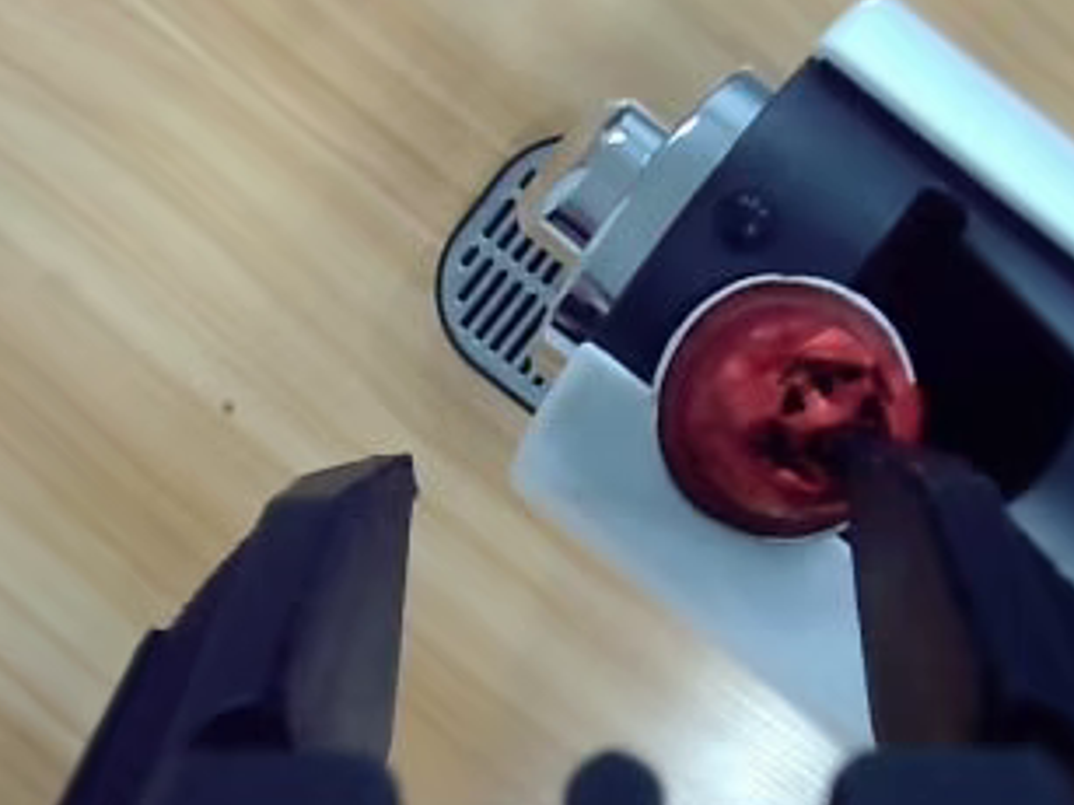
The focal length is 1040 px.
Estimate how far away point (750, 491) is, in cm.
14.1
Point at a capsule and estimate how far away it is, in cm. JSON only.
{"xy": [781, 404], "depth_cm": 13.6}
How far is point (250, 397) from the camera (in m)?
0.360
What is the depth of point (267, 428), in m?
0.361
